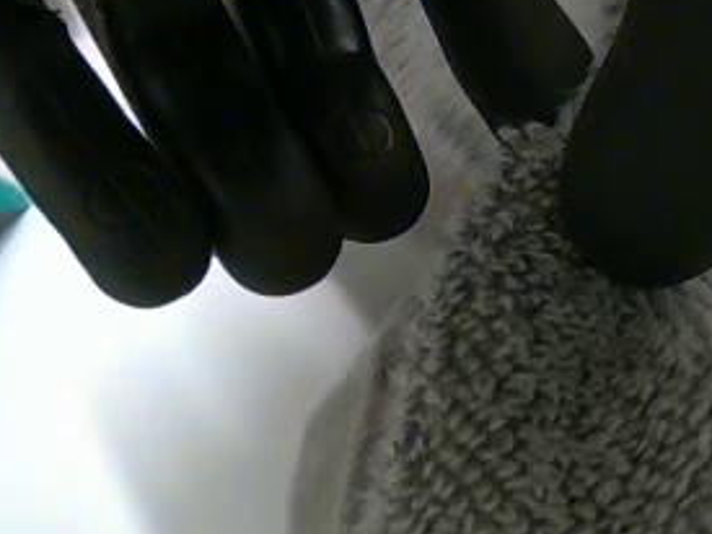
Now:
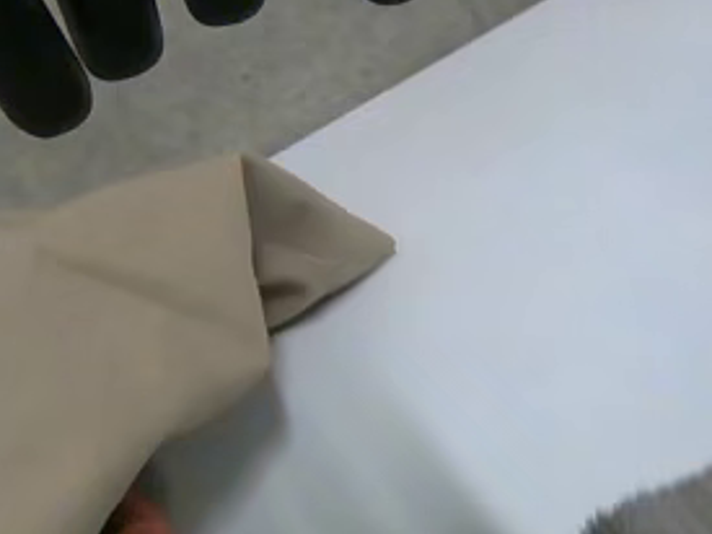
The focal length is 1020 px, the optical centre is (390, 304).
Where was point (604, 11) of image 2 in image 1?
out of view
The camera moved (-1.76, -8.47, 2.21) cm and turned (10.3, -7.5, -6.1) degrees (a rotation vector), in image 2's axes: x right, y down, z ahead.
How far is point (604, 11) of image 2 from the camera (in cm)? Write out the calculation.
Match in image 1: out of view, so can't triangulate
Depth ~ 58.1 cm
